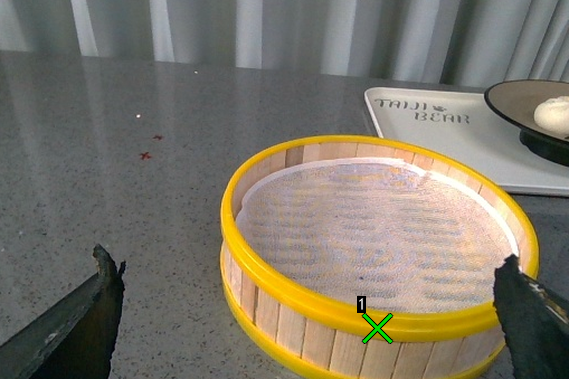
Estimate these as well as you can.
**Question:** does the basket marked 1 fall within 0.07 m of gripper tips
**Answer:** no

